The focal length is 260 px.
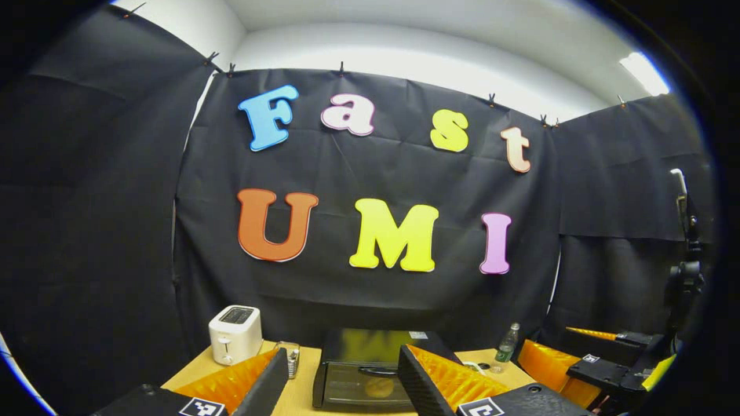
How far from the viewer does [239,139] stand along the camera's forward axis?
92.2 centimetres

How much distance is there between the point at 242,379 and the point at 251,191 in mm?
934

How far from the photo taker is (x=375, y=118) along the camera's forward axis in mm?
1065

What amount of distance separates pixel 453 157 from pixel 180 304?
4.507ft

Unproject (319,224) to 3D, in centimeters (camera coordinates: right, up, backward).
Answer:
(-19.3, -7.2, -95.0)

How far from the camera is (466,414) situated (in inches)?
2.06

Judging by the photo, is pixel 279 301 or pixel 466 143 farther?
pixel 466 143

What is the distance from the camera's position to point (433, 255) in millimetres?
983

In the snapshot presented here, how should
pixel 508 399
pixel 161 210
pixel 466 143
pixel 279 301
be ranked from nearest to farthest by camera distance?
pixel 508 399
pixel 161 210
pixel 279 301
pixel 466 143

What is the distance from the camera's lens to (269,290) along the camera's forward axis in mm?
856

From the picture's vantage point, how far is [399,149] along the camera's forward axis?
1.05 meters

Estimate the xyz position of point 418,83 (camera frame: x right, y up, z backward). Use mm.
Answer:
(259, 736, -1133)

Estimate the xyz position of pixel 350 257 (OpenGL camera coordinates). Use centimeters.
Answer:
(-7.5, -21.7, -94.4)

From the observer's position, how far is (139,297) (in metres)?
0.53

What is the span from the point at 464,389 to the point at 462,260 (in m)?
0.98

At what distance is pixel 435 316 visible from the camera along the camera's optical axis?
36.44 inches

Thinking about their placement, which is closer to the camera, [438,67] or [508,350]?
[508,350]

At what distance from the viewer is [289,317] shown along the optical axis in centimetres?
84.8

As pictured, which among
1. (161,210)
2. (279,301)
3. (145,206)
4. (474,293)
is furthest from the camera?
(474,293)

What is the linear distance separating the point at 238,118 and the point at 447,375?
1180 millimetres

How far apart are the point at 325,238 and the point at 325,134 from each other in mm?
495

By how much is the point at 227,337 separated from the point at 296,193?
0.64m

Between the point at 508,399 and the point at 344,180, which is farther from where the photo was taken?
the point at 344,180
